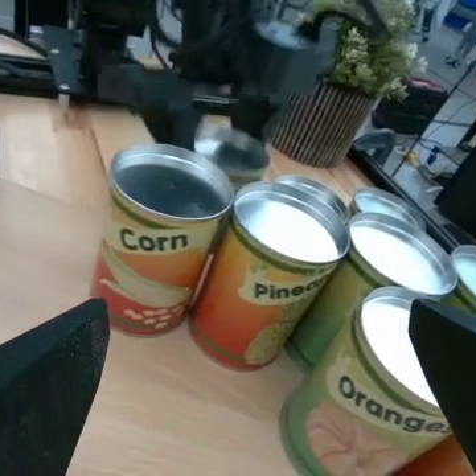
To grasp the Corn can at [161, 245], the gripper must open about 5.9 cm.
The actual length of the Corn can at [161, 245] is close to 11.6 cm.
